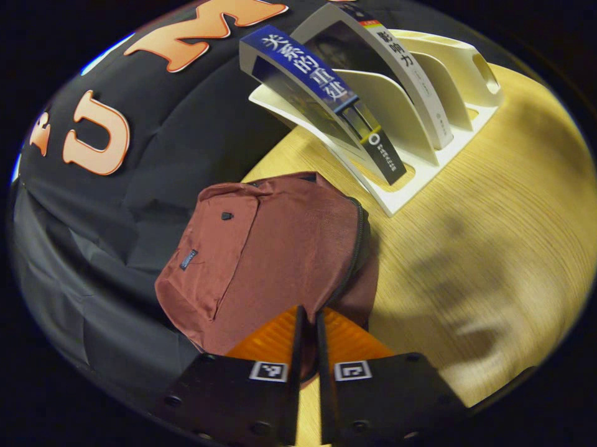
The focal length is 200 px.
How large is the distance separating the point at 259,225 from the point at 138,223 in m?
0.608

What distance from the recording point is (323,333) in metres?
0.096

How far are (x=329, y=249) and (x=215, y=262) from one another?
204 millimetres

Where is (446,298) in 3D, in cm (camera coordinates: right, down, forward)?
(12.4, 7.2, 12.2)

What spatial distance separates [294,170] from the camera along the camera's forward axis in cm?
40.6

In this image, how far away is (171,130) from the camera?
0.388m

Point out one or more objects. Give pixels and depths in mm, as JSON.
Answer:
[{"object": "schoolbag", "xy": [267, 248], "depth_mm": 231}, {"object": "white bookshelf", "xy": [423, 167], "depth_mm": 189}]

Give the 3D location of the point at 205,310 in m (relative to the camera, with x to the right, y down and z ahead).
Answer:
(-0.134, 0.140, 0.238)

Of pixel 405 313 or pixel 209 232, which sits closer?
pixel 405 313

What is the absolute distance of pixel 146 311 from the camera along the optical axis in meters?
0.473

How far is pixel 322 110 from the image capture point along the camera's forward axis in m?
0.162

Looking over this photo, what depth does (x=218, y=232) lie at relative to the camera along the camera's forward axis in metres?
0.313

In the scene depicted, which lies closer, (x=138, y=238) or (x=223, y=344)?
(x=223, y=344)

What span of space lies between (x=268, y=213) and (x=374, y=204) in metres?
0.134

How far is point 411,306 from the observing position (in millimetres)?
141

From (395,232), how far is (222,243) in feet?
0.808

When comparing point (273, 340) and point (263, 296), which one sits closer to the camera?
point (273, 340)

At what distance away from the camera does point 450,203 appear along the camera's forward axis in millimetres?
156
